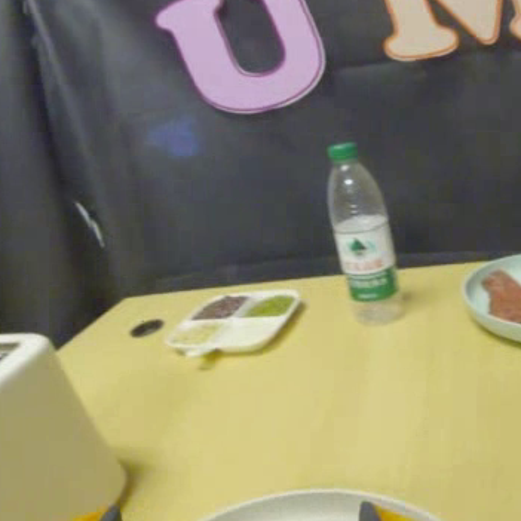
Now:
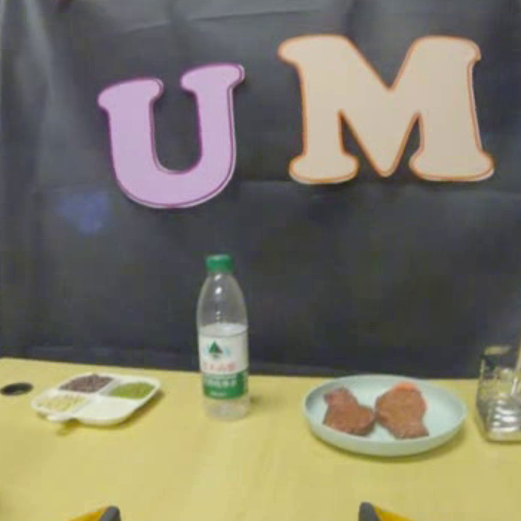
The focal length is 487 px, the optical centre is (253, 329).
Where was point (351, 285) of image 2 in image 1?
[482, 165]
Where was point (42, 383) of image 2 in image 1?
[173, 317]
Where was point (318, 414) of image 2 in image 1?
[481, 304]
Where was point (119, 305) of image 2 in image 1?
[239, 222]
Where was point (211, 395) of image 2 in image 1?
[360, 298]
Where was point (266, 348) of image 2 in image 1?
[411, 236]
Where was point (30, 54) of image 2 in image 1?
out of view
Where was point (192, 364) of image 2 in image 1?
[333, 266]
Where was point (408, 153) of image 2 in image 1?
[506, 19]
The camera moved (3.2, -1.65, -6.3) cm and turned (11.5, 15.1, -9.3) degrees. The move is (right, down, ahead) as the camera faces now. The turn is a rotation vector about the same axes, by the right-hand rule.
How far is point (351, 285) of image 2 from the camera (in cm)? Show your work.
In image 1: (482, 165)
Lens distortion: too large to triangulate
Depth ≈ 91.4 cm
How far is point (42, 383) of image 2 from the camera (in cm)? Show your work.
In image 1: (173, 317)
Lens distortion: too large to triangulate
Depth ≈ 80.3 cm
